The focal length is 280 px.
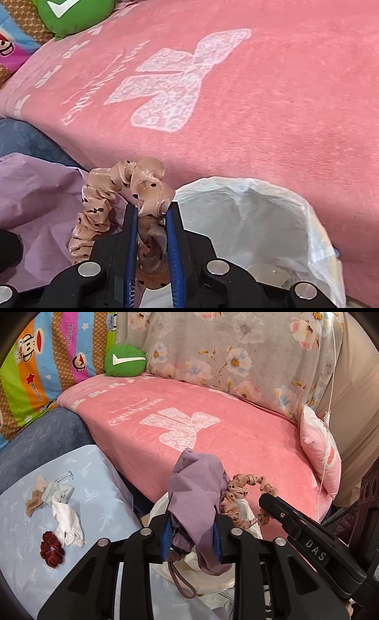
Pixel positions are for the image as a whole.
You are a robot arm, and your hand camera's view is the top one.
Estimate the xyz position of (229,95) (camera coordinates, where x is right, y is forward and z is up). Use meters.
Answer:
(0.059, 0.400, 0.083)

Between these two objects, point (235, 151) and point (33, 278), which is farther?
point (235, 151)

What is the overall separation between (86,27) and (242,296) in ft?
4.147

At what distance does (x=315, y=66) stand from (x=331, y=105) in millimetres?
84

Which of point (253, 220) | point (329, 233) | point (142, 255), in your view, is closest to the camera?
point (142, 255)

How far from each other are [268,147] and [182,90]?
196mm

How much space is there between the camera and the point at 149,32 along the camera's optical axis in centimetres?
70.8

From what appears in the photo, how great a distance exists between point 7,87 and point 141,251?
3.844ft

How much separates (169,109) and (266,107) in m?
0.149

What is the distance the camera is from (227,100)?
0.395 meters

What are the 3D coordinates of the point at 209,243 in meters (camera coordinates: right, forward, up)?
(0.007, 0.097, -0.031)

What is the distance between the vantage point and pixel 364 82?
307 millimetres

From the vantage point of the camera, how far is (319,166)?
271 millimetres

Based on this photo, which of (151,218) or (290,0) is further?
(290,0)

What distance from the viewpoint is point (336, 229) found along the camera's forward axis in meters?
0.253

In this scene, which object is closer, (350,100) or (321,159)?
(321,159)

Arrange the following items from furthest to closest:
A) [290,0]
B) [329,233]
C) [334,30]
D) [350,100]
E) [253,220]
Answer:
[290,0], [334,30], [253,220], [350,100], [329,233]

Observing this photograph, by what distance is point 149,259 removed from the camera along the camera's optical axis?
115mm

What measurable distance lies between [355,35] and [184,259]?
44.2cm

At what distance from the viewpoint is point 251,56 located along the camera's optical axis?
0.441m

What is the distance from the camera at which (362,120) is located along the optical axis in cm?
27.8

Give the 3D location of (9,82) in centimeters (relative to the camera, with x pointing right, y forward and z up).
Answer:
(-75.7, 100.3, 30.6)

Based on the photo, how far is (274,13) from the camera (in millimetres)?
506
